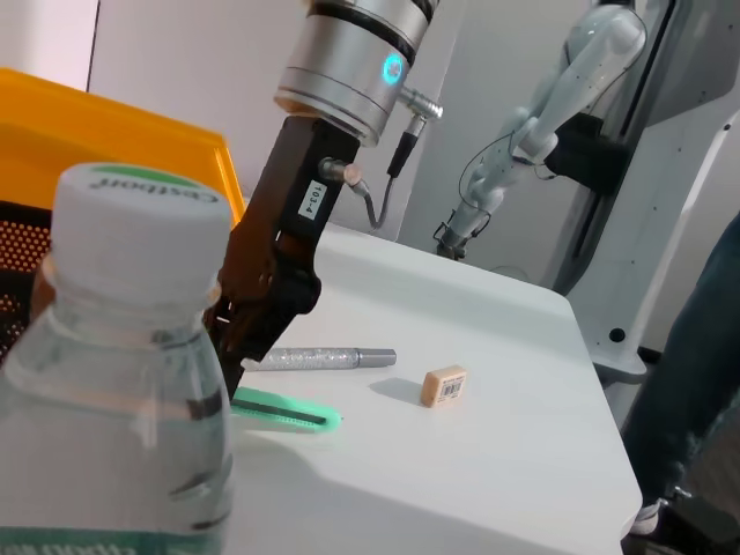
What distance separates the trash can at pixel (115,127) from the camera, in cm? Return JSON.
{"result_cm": 50.7}
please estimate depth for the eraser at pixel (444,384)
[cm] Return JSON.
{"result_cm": 46.0}
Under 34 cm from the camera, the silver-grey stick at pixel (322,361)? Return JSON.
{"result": false}
